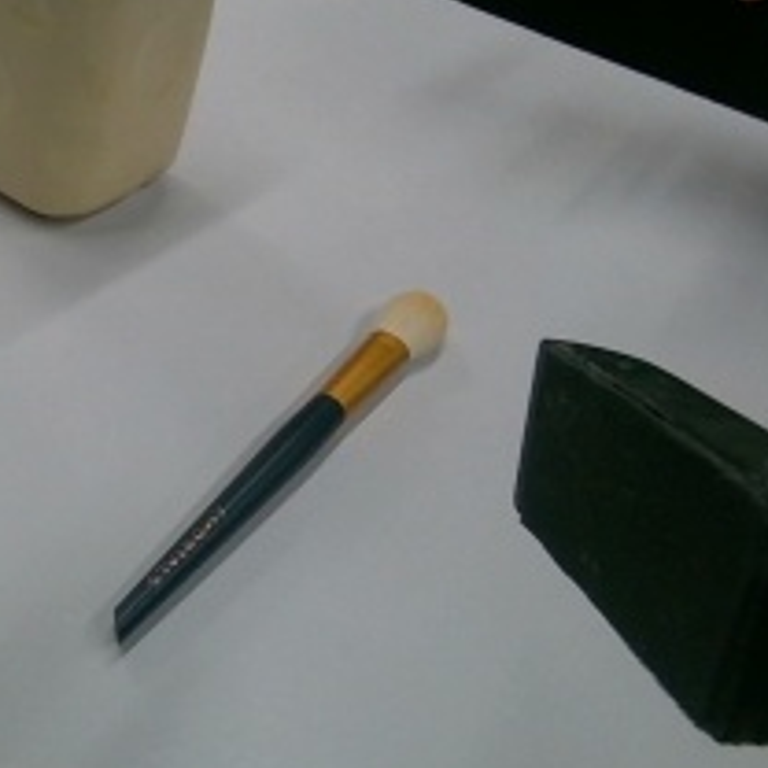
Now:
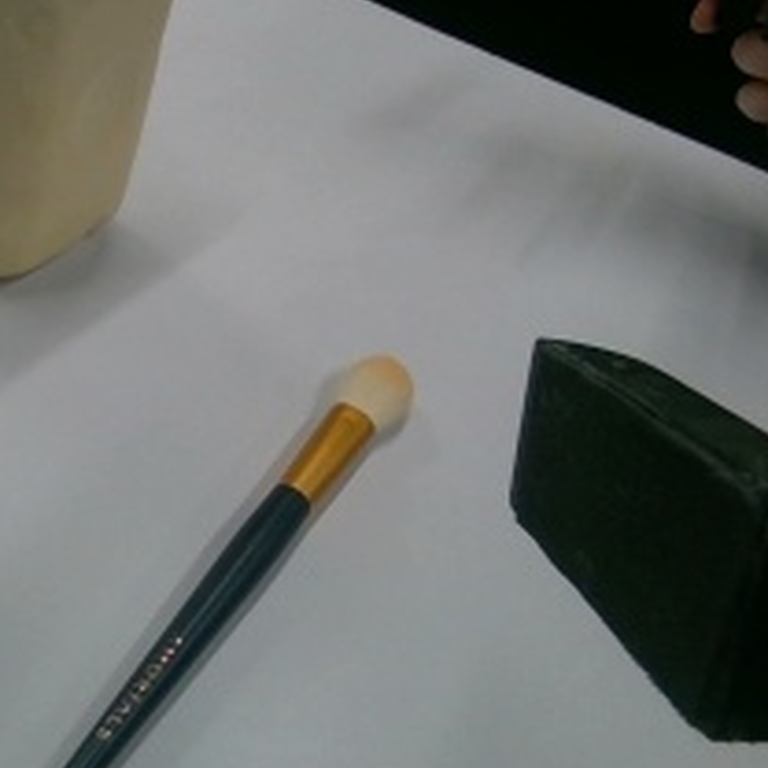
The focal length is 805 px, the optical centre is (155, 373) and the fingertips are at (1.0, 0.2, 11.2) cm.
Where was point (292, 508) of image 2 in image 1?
[328, 414]
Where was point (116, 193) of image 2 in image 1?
[171, 145]
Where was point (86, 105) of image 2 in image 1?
[146, 55]
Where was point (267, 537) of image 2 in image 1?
[305, 434]
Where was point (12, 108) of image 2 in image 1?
[80, 55]
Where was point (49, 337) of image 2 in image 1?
[108, 270]
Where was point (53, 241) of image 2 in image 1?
[114, 186]
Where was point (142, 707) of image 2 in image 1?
[188, 563]
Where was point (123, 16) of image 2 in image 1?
out of view
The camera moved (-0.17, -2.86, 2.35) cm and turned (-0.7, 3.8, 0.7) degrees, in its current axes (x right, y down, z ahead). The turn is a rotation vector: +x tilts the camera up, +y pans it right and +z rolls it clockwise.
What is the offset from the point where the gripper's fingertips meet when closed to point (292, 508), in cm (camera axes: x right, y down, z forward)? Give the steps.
In image 1: (328, 414)
Lens distortion: small
With the camera's turn undone = (328, 414) rotated by (0.7, -3.8, -0.7) degrees = (273, 402)
Shift in y = 402 - 508 = -106 px
Pixels from centre = 402 - 373 = 29 px
Depth = (focal length · move down - pixels from centre · move ahead) / shift = (805 · (-2.86) - 29 · 2.35) / (-106) = (-2302.3 - 68.15) / (-106) = -2370.45 / (-106) = 22.4 cm
Right of the camera = (x - centre x) · depth / focal length = (292 - 155) · 22.4 / 805 = 3.8 cm
Down from the camera = (y - centre y) · depth / focal length = (508 - 373) · 22.4 / 805 = 3.8 cm
Offset = (right, down, depth) - fingertips = (3.8, 3.8, 22.4) - (1.0, 0.2, 11.2) = (2.8, 3.6, 11.2) cm
Would closing now pinch that exact spot? no
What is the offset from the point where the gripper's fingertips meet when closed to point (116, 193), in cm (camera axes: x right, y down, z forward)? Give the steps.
In image 1: (171, 145)
Lens distortion: small
With the camera's turn undone = (171, 145) rotated by (0.7, -3.8, -0.7) degrees = (115, 134)
Shift in y = 134 - 193 = -59 px
Pixels from centre = 134 - 373 = -239 px
Depth = (focal length · move down - pixels from centre · move ahead) / shift = (805 · (-2.86) - (-239) · 2.35) / (-59) = (-2302.3 - (-561.65)) / (-59) = -1740.65 / (-59) = 29.5 cm
Right of the camera = (x - centre x) · depth / focal length = (116 - 155) · 29.5 / 805 = -1.4 cm
Down from the camera = (y - centre y) · depth / focal length = (193 - 373) · 29.5 / 805 = -6.6 cm
Offset = (right, down, depth) - fingertips = (-1.4, -6.6, 29.5) - (1.0, 0.2, 11.2) = (-2.4, -6.8, 18.3) cm
Would closing now pinch that exact spot? no
